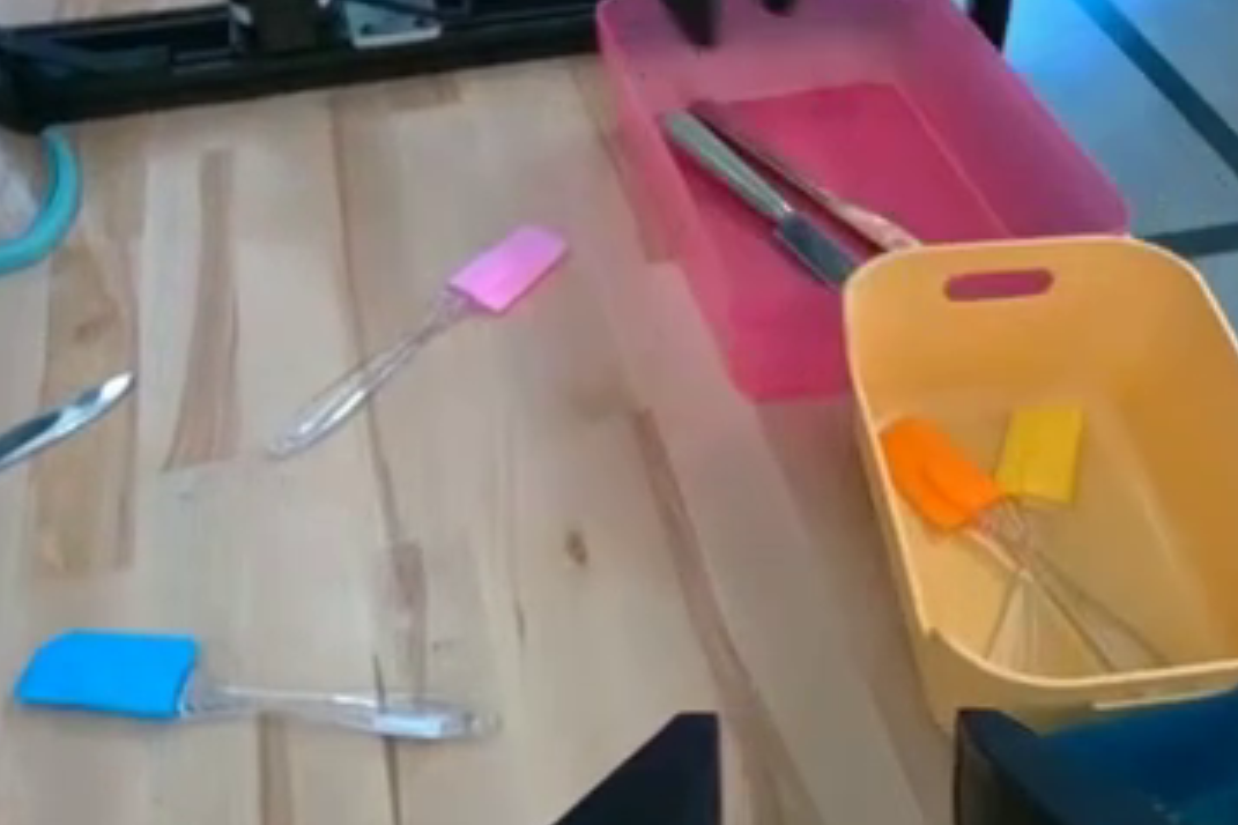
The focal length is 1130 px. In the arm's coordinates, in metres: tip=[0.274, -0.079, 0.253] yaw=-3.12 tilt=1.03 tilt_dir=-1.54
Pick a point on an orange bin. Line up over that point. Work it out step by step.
Orange bin: pixel (1198, 535)
Spot straight below the gripper: below the image
Offset right in the image: about 0.163 m
Offset up in the image: about 0.239 m
Image right, in the arm's axes = (cos(yaw), sin(yaw)) = (cos(-3.12), sin(-3.12)) = (-1.000, -0.022)
Image up, in the arm's axes = (-sin(yaw), cos(yaw)) = (0.022, -1.000)
Move = offset right * image right + offset up * image up = 0.163 * (-1.000, -0.022) + 0.239 * (0.022, -1.000) = (-0.158, -0.243) m
Goal = tip + move = (0.274, -0.079) + (-0.158, -0.243) = (0.116, -0.322) m
Distance to move = sqrt((-0.158)^2 + (-0.243)^2) = 0.290 m
Lined up before moving (within 0.02 m)? 0.290 >= 0.02, so no
